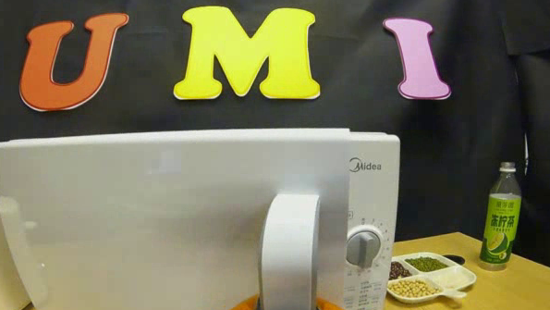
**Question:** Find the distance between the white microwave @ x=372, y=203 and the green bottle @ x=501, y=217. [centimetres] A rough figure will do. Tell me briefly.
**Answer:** Straight-line distance, the white microwave @ x=372, y=203 to the green bottle @ x=501, y=217: 30 cm.

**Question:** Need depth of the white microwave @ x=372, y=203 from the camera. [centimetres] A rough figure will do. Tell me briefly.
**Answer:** In camera coordinates, the white microwave @ x=372, y=203 has a depth of 26 cm.

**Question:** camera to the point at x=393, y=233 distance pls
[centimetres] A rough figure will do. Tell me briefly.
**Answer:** Looking through the camera, the point at x=393, y=233 is about 26 cm away.

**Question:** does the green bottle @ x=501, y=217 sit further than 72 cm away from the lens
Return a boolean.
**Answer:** false

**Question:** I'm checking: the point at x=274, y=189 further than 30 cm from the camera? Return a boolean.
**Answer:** false

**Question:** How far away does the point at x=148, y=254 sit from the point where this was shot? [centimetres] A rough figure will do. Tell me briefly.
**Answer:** The distance between the lens and the point at x=148, y=254 is 15 cm.

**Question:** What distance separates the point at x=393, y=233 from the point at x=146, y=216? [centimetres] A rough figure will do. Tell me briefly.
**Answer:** Taking depth into account, the point at x=393, y=233 and the point at x=146, y=216 are 22 cm apart.

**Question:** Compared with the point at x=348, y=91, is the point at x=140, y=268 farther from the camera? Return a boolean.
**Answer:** false

